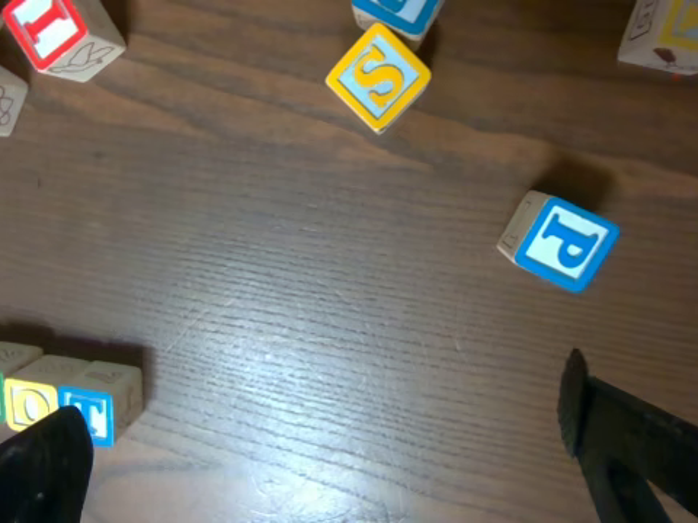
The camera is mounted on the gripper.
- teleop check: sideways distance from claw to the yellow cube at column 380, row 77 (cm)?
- 2.5 cm right, more or less.
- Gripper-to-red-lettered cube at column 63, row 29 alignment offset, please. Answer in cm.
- Just 10.3 cm left and 7.7 cm up.
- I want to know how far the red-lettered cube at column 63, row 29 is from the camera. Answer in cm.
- The camera is 19.1 cm from the red-lettered cube at column 63, row 29.
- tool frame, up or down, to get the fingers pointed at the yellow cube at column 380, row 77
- In gripper coordinates, the vertical direction toward the yellow cube at column 380, row 77 is up.
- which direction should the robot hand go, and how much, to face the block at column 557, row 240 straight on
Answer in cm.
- About 9.3 cm right and 0.3 cm up.
